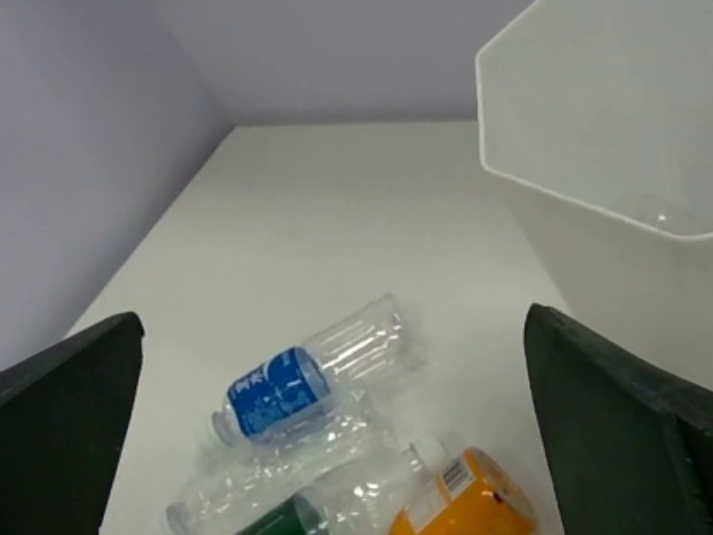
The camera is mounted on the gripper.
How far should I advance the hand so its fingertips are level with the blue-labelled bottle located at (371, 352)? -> 0.213 metres
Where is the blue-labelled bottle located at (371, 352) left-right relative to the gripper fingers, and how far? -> 0.019 metres right
